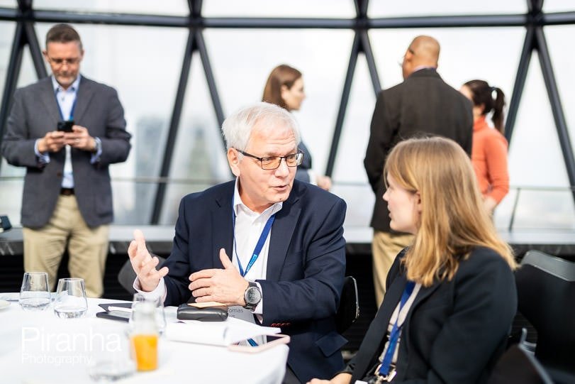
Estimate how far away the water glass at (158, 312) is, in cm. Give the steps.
Endpoints: (131, 309), (165, 318)
True size ≈ 9.4 cm
Size in pixels = √((165 - 131)² + (318 - 309)²) = 35 px
Focal length ≈ 670 px
Distance from the camera = focal length × true size / size in pixels = 670 × 9.4 / 35 = 179.9 cm
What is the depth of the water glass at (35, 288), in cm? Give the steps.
Endpoints: (34, 271), (34, 310)
True size ≈ 11.8 cm
Size in pixels = 310 - 271 = 39 px
Distance from the camera = focal length × true size / size in pixels = 670 × 11.8 / 39 = 202.7 cm
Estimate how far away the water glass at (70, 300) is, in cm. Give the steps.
Endpoints: (70, 277), (70, 318)
True size ≈ 11.9 cm
Size in pixels = 318 - 277 = 41 px
Distance from the camera = focal length × true size / size in pixels = 670 × 11.9 / 41 = 194.5 cm
